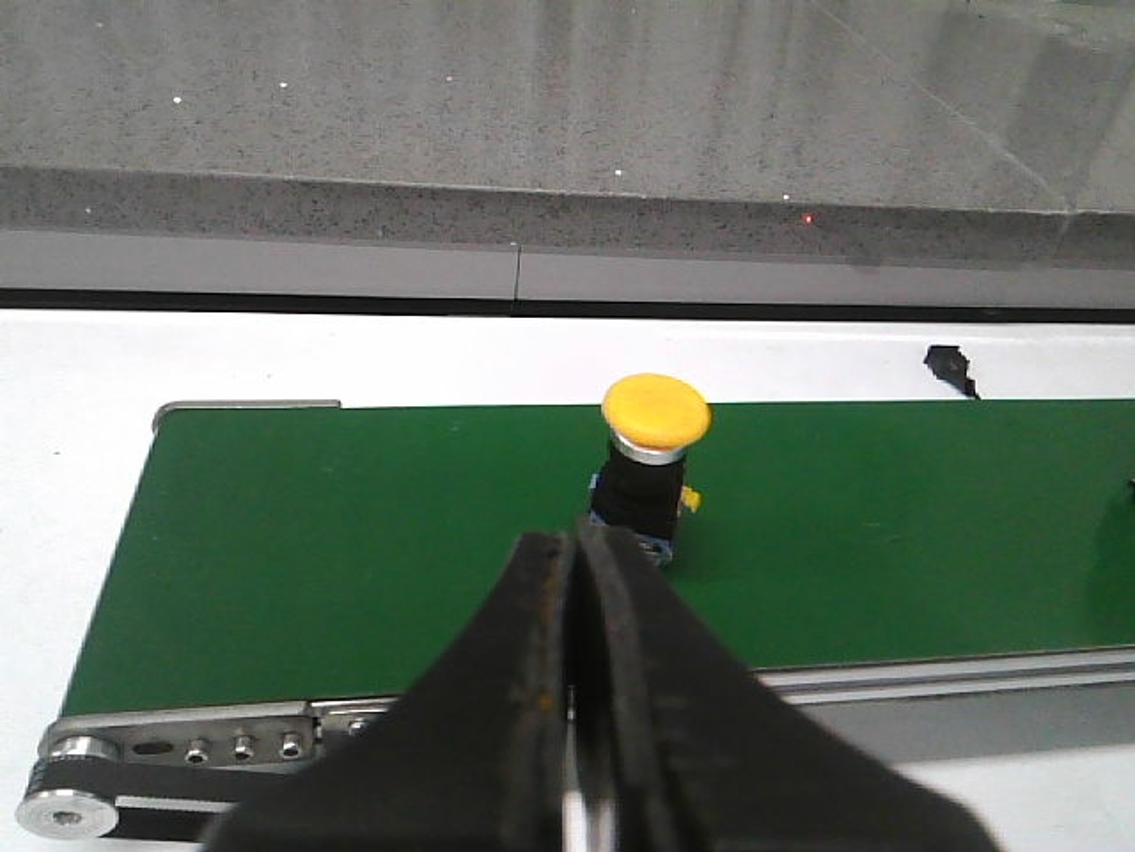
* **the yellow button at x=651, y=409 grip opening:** 37 mm
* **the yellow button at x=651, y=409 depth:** 311 mm
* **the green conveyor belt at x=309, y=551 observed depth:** 335 mm
